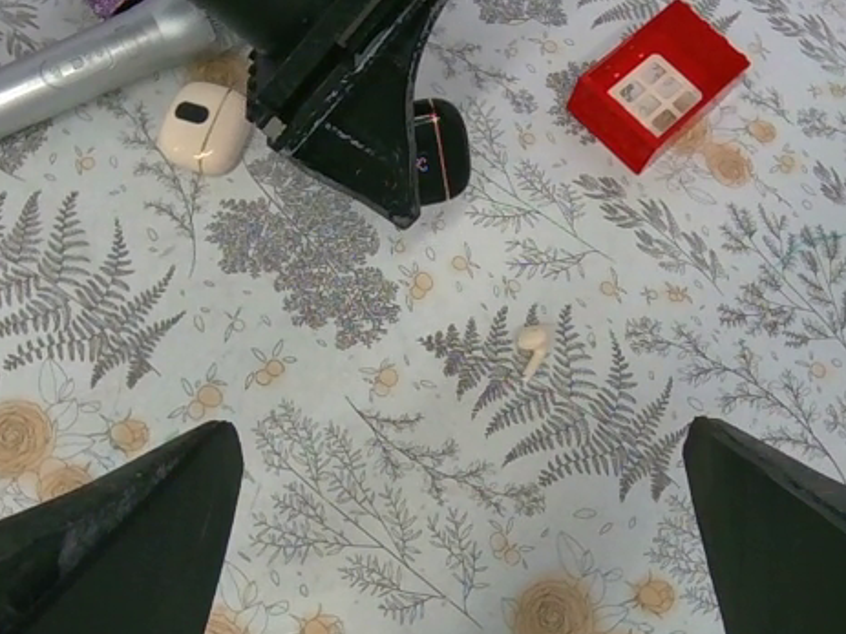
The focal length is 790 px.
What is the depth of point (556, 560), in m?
0.41
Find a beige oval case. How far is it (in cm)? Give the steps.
Pixel: (203, 136)
Edge pixels: (164, 114), (247, 142)
Size in pixels = √((247 − 164)² + (142 − 114)²) = 88 px
Real size ≈ 4.7 cm
Depth = focal length × real size ÷ size in pixels = 790 × 4.7 ÷ 88 = 42.2 cm
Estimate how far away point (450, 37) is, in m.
0.51
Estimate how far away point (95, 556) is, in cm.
9.2
